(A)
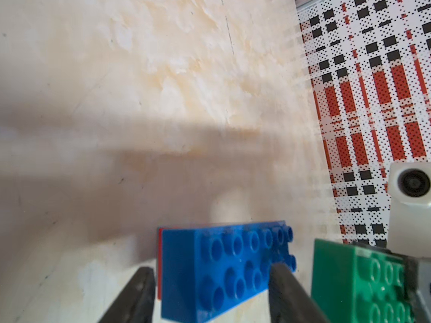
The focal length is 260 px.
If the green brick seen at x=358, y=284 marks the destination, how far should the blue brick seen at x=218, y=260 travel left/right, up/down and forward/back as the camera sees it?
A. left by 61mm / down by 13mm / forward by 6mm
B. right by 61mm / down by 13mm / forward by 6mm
B
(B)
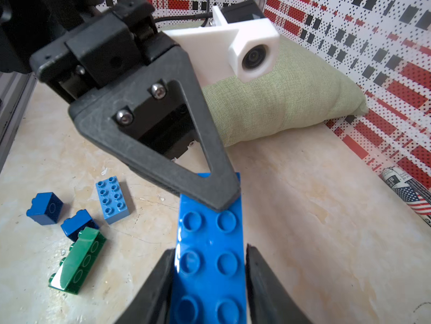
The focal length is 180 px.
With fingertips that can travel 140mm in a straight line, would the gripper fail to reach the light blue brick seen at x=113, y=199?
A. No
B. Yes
B
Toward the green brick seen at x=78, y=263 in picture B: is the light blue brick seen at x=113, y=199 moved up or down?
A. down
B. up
A
